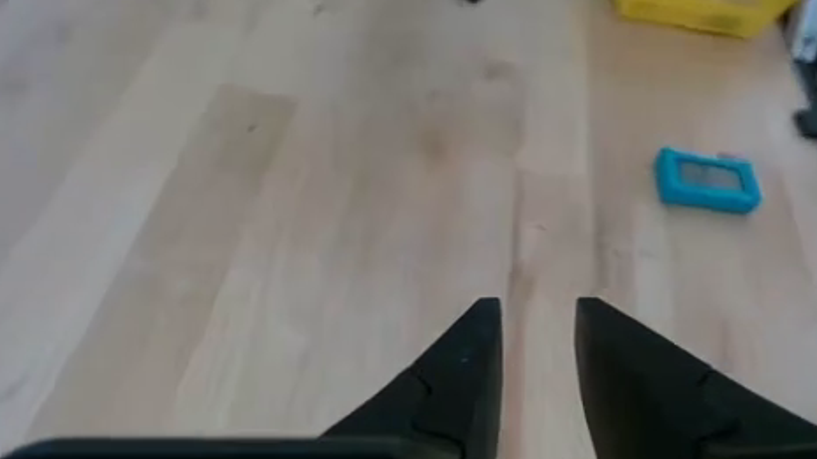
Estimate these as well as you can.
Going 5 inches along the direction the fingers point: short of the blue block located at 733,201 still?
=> yes
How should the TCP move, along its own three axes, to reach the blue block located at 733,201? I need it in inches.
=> In the end effector's frame, the offset from the fingertips to the blue block located at 733,201 is 5.7 inches right, 2.2 inches down and 9.4 inches forward.
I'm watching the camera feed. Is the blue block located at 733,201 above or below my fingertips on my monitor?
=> In the image, the blue block located at 733,201 is above the fingertips.
